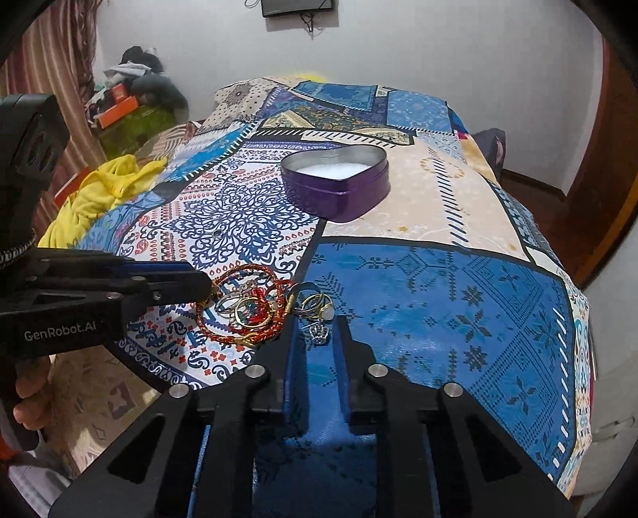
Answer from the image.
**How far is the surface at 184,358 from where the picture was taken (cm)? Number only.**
11.5

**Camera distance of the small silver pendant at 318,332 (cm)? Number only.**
12.5

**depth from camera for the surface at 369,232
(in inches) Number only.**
6.8

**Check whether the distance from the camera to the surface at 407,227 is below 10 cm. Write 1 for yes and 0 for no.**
0

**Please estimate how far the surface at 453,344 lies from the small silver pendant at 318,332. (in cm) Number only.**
7.0

